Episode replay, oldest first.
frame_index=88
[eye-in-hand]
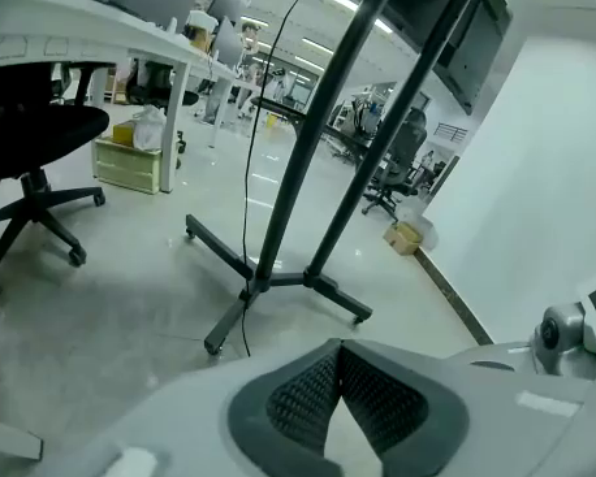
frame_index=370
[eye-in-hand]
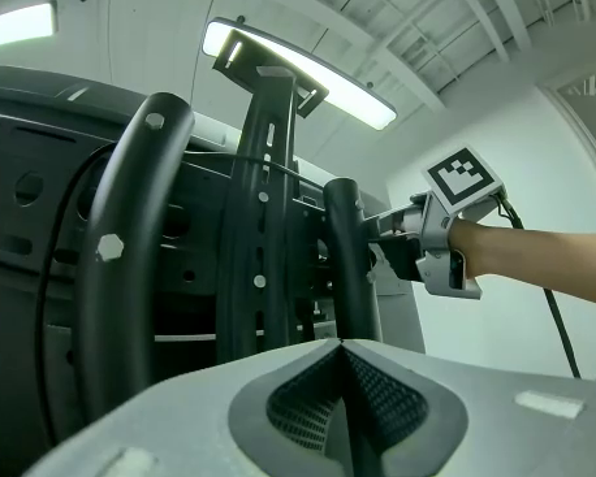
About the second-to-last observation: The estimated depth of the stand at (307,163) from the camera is 45 cm.
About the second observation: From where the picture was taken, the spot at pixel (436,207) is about 17 cm away.
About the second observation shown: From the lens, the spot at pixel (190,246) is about 16 cm away.
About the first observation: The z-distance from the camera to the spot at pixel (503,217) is 84 cm.
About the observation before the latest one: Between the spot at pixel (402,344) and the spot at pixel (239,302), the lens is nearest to the spot at pixel (239,302).
